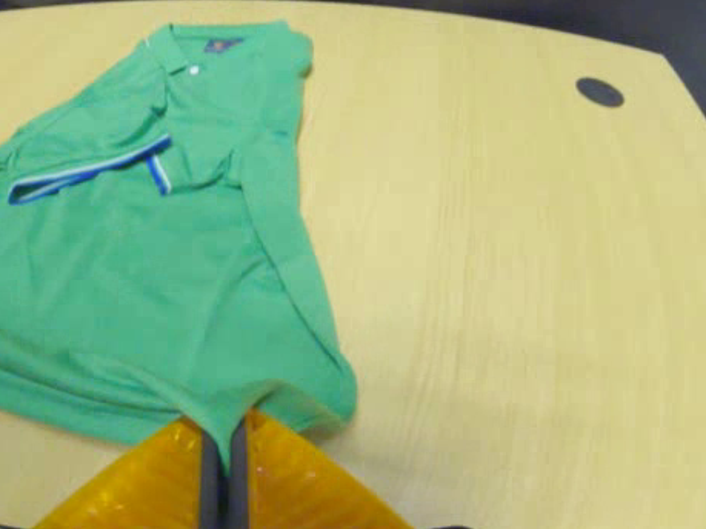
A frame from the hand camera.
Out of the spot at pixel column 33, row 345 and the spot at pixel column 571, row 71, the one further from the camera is the spot at pixel column 571, row 71.
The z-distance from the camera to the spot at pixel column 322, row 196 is 13.6 inches.
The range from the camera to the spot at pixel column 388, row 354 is 10.8 inches.
